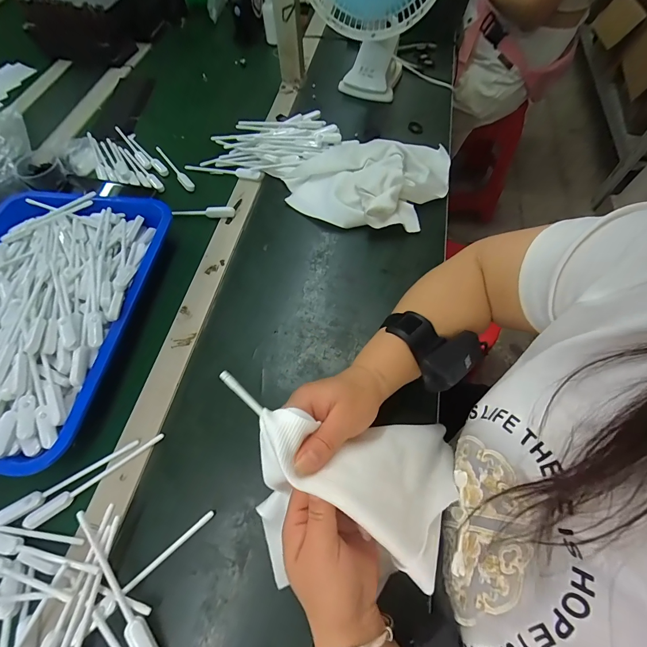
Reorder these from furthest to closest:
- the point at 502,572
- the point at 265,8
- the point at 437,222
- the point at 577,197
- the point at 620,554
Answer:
the point at 577,197, the point at 265,8, the point at 437,222, the point at 502,572, the point at 620,554

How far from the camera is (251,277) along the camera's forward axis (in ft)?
1.495

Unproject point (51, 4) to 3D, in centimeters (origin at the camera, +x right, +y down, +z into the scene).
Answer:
(-55.7, -65.3, 67.3)

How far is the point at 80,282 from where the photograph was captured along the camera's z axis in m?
0.410

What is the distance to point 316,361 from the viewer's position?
0.393 metres

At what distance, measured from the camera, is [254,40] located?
29.83 inches

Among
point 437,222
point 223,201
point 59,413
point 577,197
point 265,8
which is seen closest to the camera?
point 59,413

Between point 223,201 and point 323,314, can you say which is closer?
point 323,314

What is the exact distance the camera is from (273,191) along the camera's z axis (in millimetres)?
532

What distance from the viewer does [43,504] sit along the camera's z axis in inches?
13.07

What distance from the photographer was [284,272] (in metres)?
0.458

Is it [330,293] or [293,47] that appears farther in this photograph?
[293,47]

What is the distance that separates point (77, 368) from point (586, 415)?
462 millimetres

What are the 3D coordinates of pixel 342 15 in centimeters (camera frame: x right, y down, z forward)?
(3.2, -51.3, 54.7)

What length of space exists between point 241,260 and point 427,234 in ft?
0.893

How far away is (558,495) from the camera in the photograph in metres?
0.212

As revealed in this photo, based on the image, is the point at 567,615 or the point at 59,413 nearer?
the point at 567,615

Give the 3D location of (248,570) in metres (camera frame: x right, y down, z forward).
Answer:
(-0.069, 0.227, 0.302)

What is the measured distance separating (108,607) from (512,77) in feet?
4.435

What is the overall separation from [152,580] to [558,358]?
15.58 inches

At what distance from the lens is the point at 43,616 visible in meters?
0.293

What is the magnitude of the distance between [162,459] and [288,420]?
0.192 m

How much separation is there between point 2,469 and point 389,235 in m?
0.502
